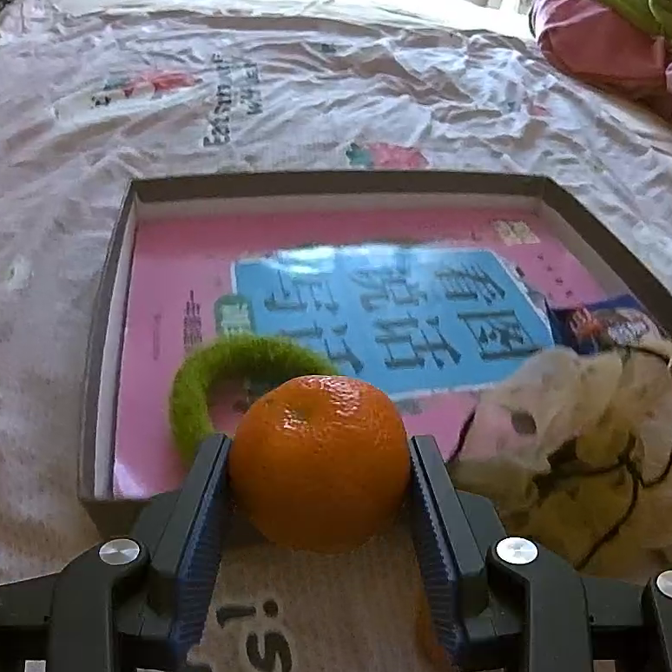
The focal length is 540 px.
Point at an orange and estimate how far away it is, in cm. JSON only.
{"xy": [320, 453], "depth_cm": 10.2}
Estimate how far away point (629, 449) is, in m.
0.16
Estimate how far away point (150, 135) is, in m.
0.42
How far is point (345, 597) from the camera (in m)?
0.17
